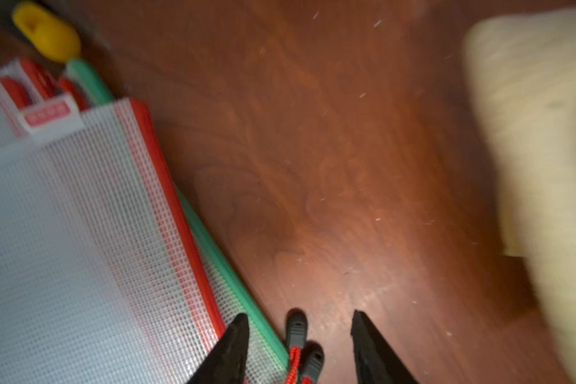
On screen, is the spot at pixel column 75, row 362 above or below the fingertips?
below
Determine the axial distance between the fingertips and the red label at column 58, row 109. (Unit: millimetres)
67 mm
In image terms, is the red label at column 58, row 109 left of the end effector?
yes
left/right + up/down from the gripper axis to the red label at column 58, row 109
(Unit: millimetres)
140 mm left, 73 mm up
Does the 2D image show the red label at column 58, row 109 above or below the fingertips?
above
